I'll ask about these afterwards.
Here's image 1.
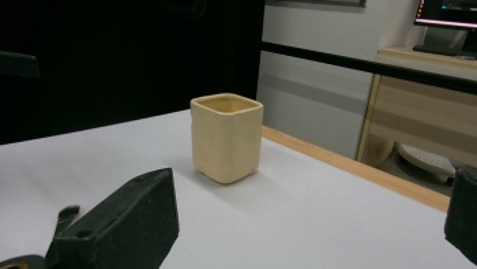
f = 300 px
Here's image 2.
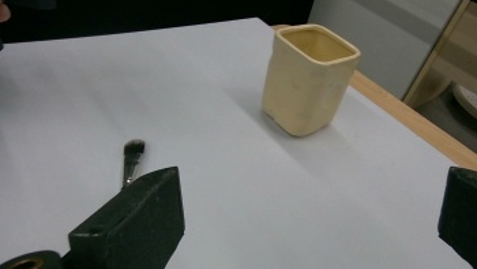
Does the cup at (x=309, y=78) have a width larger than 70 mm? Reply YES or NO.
YES.
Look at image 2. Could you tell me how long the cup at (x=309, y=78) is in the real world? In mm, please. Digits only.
140
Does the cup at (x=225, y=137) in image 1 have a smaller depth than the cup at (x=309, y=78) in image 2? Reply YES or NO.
NO.
